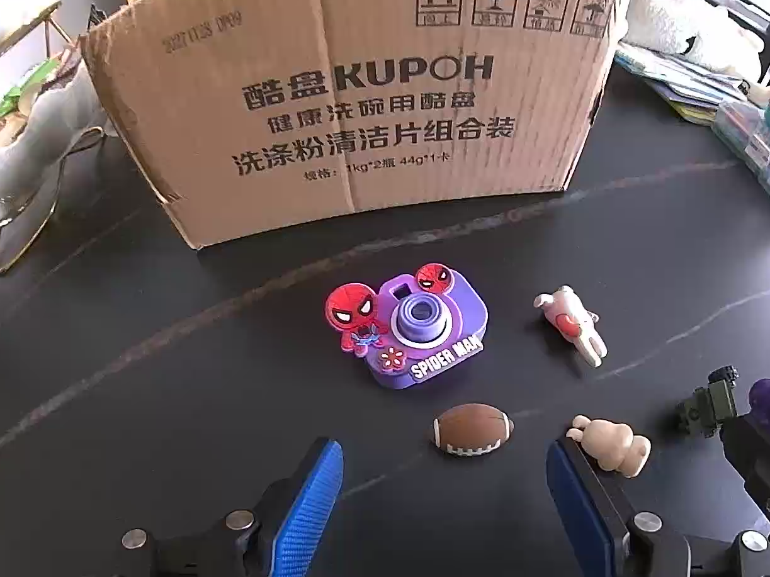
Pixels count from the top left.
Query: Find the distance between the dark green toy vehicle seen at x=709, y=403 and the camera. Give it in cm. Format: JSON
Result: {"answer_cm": 13.6}
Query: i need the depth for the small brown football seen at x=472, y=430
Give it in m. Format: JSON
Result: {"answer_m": 0.142}
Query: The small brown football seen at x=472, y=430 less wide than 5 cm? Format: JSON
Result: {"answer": true}
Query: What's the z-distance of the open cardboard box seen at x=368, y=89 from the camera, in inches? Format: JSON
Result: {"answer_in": 5.3}
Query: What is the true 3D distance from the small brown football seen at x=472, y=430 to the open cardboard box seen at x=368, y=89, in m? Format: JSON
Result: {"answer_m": 0.144}
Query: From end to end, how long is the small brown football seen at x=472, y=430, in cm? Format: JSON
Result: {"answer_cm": 3.0}
